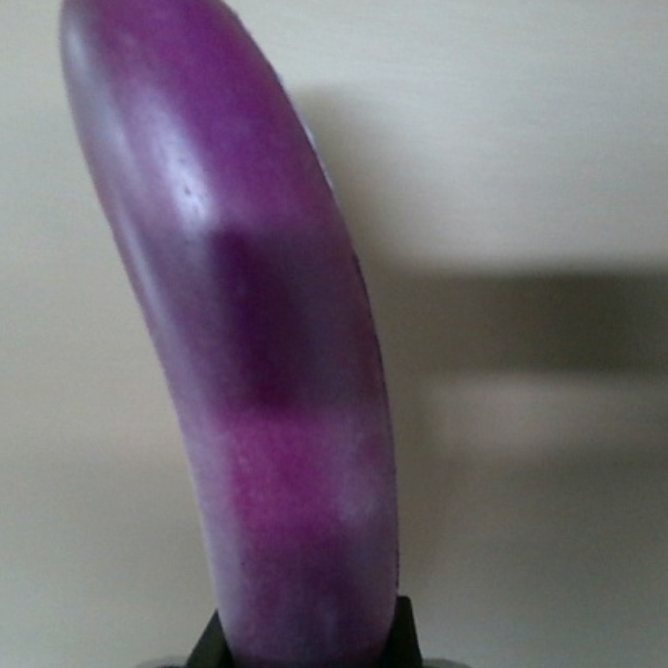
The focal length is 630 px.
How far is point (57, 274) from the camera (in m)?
0.19
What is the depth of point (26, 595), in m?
0.23
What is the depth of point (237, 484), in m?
0.10
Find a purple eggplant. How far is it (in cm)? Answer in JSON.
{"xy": [230, 235], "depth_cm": 8.3}
